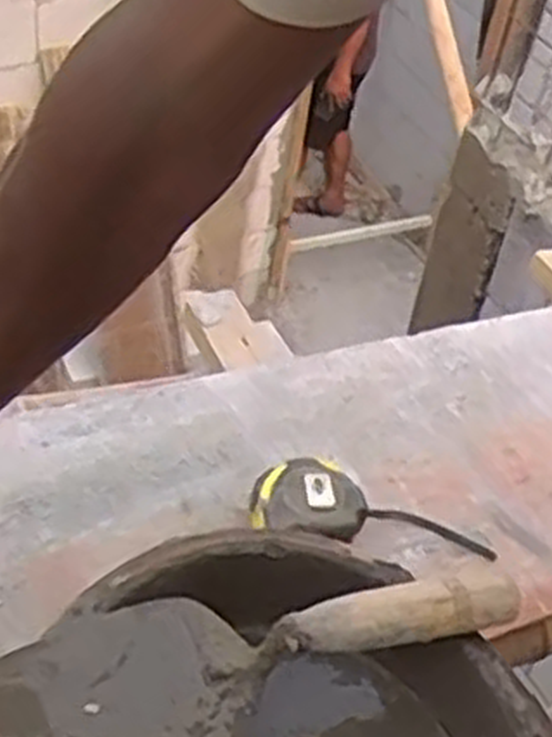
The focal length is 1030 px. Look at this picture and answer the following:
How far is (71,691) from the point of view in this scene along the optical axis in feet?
1.64

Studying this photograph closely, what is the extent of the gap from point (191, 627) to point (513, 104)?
1.14 m

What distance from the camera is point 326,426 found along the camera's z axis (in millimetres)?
944

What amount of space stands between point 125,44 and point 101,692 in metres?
0.31

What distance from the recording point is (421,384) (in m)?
1.01

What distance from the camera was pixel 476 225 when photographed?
1.65 m

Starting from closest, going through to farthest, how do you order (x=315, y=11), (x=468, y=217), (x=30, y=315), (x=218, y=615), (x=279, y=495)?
(x=315, y=11) < (x=30, y=315) < (x=218, y=615) < (x=279, y=495) < (x=468, y=217)

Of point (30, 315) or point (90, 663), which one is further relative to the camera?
point (90, 663)

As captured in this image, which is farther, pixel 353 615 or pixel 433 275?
pixel 433 275

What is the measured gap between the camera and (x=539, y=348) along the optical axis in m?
1.08

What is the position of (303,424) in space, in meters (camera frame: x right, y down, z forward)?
(0.024, 0.050, 0.934)

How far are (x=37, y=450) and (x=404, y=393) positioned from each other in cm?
35.5

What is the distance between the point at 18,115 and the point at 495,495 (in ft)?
7.00

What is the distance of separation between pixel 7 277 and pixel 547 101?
122.8cm

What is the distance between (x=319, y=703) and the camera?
0.60m

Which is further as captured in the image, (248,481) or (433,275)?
(433,275)

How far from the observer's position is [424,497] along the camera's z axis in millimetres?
911

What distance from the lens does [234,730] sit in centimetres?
51.5

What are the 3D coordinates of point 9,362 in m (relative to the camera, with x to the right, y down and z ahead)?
(-0.117, -0.003, 0.448)

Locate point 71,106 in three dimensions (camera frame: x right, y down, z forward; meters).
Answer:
(-0.077, -0.098, 0.379)

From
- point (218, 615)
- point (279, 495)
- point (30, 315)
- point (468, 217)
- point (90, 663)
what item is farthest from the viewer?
point (468, 217)

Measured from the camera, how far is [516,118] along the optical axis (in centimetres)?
150.0

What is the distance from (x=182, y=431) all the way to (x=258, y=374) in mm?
94
